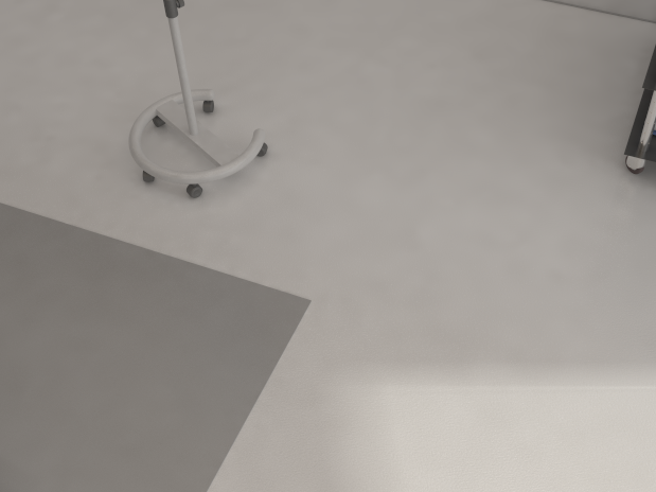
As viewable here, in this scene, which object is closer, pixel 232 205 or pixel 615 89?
pixel 232 205

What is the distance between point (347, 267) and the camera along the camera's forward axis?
134 inches

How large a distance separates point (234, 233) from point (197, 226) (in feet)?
0.49

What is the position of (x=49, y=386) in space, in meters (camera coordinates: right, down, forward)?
(-0.92, 0.46, 3.11)

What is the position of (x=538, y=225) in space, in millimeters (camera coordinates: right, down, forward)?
(793, -78, 3520)

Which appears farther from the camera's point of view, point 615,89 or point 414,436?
point 615,89

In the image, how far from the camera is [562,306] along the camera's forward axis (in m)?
3.26

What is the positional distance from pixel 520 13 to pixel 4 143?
2406 mm

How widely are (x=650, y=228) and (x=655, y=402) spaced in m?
0.77

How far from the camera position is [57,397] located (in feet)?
10.1

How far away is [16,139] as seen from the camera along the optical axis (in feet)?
12.9

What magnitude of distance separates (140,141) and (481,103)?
1437 millimetres

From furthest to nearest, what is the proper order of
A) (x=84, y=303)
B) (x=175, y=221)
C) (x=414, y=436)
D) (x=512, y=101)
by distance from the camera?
(x=512, y=101) > (x=175, y=221) > (x=84, y=303) > (x=414, y=436)

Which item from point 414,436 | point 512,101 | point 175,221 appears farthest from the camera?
point 512,101

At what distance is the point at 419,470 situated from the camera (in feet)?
9.39

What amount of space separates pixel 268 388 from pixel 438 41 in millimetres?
1987

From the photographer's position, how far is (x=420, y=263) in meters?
3.41

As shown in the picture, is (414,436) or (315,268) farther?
(315,268)

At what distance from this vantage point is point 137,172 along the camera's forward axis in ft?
12.4

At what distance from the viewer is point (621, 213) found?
3.55 metres

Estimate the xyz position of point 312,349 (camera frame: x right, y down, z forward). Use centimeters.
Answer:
(-5, 35, 318)

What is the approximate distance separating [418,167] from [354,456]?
4.32ft

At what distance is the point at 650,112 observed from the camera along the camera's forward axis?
11.3 ft
